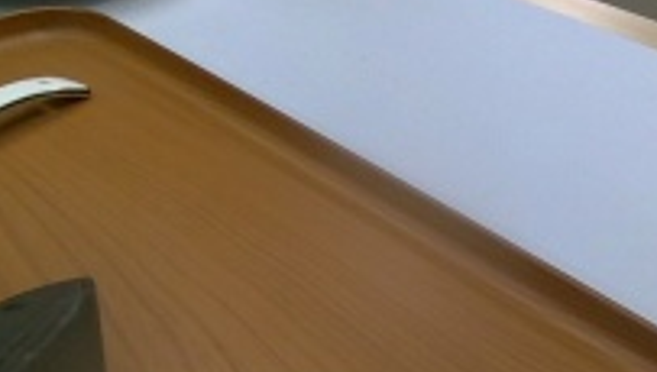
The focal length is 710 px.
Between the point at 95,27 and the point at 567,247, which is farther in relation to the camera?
the point at 95,27

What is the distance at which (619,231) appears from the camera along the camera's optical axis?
266 millimetres

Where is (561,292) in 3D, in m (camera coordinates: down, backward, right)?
(0.035, -0.224, 0.077)

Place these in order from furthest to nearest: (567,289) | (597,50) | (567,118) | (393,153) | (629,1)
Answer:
(629,1), (597,50), (567,118), (393,153), (567,289)

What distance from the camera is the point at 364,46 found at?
1.280ft

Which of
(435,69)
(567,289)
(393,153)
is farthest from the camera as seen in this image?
(435,69)

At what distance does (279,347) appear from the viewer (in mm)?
208

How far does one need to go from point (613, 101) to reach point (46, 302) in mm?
328

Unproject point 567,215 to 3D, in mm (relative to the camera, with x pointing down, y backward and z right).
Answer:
(12, -274, 95)

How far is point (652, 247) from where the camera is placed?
259 millimetres

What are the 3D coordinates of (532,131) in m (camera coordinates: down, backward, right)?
(-0.025, -0.325, 0.095)

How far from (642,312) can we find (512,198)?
0.071 metres

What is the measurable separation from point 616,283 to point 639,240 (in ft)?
0.095

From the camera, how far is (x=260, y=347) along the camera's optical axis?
0.208 m

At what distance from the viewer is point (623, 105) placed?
35.1cm

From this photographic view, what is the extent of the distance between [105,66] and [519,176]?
202mm

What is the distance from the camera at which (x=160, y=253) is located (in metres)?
0.241

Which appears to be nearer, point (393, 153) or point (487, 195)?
point (487, 195)

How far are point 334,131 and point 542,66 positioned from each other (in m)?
0.134

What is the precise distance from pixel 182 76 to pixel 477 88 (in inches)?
5.64

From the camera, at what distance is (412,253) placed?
0.246 meters

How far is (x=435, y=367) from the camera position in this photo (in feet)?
0.668

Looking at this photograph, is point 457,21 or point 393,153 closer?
point 393,153
